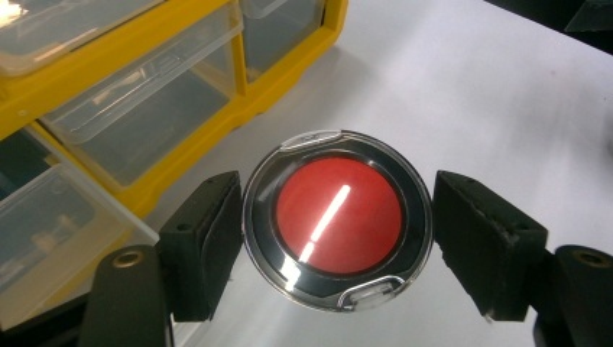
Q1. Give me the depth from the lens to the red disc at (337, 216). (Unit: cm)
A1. 8.7 cm

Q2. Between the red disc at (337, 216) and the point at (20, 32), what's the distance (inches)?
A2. 5.1 in

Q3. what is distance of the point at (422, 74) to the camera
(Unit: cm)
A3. 32.4 cm

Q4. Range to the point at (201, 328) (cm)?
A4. 18.9 cm

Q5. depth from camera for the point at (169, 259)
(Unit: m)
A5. 0.068 m

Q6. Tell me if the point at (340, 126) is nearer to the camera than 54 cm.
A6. Yes

